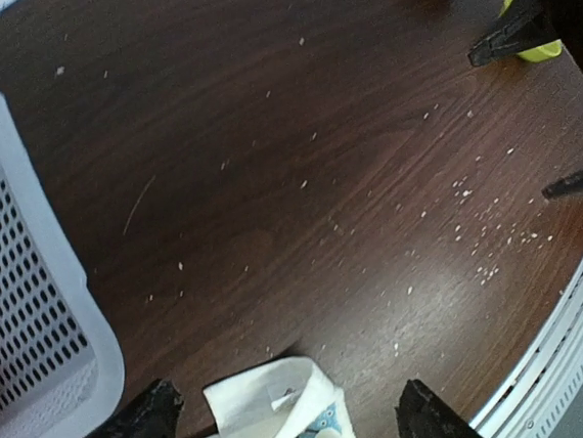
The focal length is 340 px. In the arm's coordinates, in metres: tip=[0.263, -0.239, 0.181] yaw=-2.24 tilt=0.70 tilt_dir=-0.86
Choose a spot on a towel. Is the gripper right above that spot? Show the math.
Towel: pixel (279, 409)
Spot straight below the gripper: (250, 346)
Gap right in the picture ≈ 0.020 m
Gap up in the picture ≈ -0.045 m
Picture right, in the arm's axes = (cos(yaw), sin(yaw)) = (cos(-2.24), sin(-2.24)) = (-0.620, -0.784)
Picture up, in the arm's axes = (-sin(yaw), cos(yaw)) = (0.784, -0.620)
Move = gap right * picture right + gap up * picture up = 0.020 * (-0.620, -0.784) + (-0.045) * (0.784, -0.620) = (-0.048, 0.012) m
Goal = tip + move = (0.263, -0.239) + (-0.048, 0.012) = (0.215, -0.227) m
Length of the move = sqrt((-0.048)^2 + 0.012^2) = 0.049 m
Lined up (within 0.02 m)? 0.049 >= 0.02, so no
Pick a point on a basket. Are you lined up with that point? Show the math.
Basket: pixel (23, 310)
Spot straight below the gripper: (250, 346)
Gap right in the picture ≈ -0.193 m
Gap up in the picture ≈ 0.012 m
Picture right, in the arm's axes = (cos(yaw), sin(yaw)) = (cos(-2.24), sin(-2.24)) = (-0.620, -0.784)
Picture up, in the arm's axes = (-sin(yaw), cos(yaw)) = (0.784, -0.620)
Move = gap right * picture right + gap up * picture up = -0.193 * (-0.620, -0.784) + 0.012 * (0.784, -0.620) = (0.129, 0.144) m
Goal = tip + move = (0.263, -0.239) + (0.129, 0.144) = (0.392, -0.095) m
Length of the move = sqrt(0.129^2 + 0.144^2) = 0.193 m
Lined up (within 0.02 m)? 0.193 >= 0.02, so no
